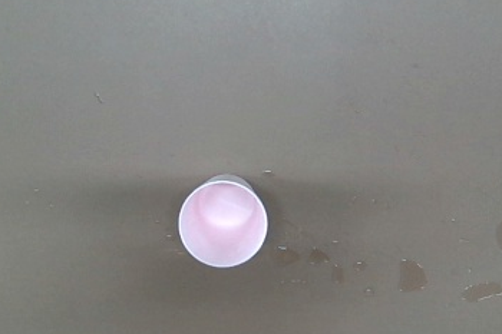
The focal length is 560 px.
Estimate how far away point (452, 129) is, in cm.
55.4
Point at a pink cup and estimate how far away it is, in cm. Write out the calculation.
Pixel: (223, 217)
Opposite edges: (187, 247), (258, 199)
Apparent span = sqrt((258 - 187)^2 + (247 - 199)^2) = 86 px
True span: about 8.4 cm
Depth = focal length * true span / apparent span = 560 * 8.4 / 86 = 54.7 cm
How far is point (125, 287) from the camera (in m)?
0.568
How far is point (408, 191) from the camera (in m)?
0.562
